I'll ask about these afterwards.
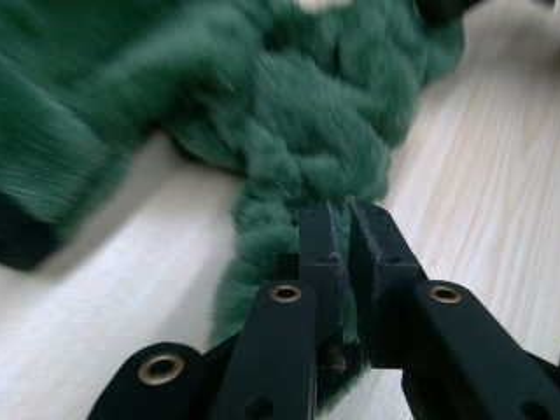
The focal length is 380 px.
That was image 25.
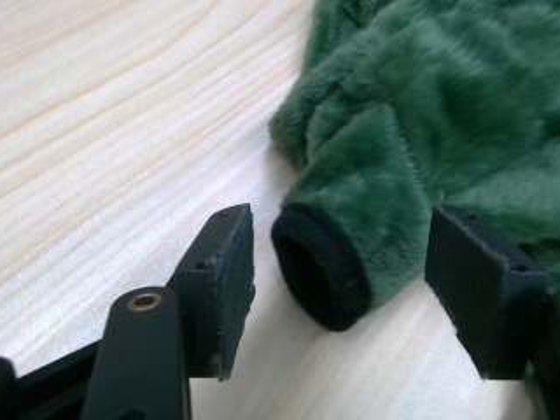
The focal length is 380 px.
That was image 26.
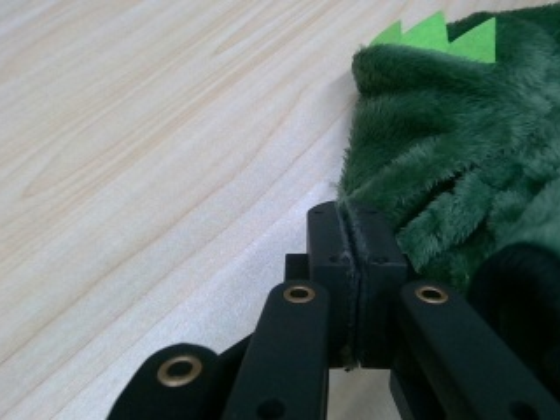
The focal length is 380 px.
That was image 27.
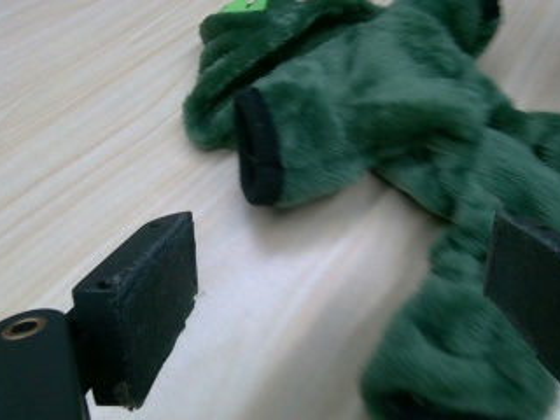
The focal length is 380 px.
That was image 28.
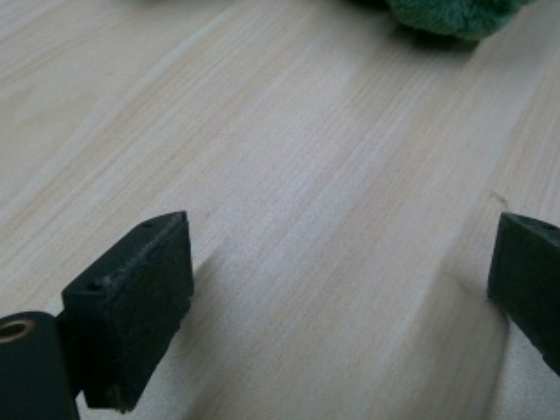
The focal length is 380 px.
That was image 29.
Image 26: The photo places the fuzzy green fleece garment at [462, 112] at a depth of twelve centimetres.
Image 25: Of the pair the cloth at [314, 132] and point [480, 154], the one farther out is point [480, 154].
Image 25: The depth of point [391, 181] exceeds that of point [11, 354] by five centimetres.
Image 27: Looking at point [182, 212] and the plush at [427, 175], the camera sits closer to the plush at [427, 175].
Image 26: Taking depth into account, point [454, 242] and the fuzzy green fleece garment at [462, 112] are six centimetres apart.
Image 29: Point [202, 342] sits ten centimetres from the camera.
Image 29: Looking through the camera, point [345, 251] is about eleven centimetres away.
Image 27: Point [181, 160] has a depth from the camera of fifteen centimetres.
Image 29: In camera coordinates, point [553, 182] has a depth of eleven centimetres.
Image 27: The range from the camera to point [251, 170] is fifteen centimetres.
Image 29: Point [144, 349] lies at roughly seven centimetres from the camera.
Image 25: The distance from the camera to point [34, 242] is thirteen centimetres.
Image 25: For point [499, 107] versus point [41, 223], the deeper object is point [499, 107].
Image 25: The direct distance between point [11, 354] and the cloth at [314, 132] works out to twelve centimetres.
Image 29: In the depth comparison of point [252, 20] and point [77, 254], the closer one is point [77, 254].
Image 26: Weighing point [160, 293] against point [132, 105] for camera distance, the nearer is point [160, 293].
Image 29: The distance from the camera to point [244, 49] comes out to fifteen centimetres.
